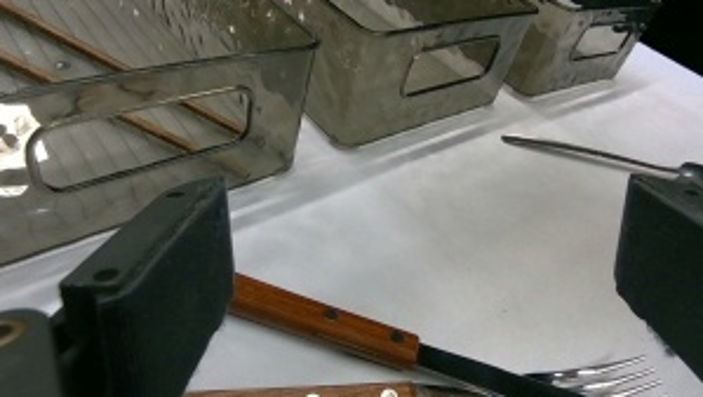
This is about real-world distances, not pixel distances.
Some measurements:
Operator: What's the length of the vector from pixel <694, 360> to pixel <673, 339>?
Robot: 0.5cm
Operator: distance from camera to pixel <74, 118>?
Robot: 17.7cm
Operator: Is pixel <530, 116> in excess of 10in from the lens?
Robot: Yes
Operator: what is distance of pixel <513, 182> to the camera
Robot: 31.1cm
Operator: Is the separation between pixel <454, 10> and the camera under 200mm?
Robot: No
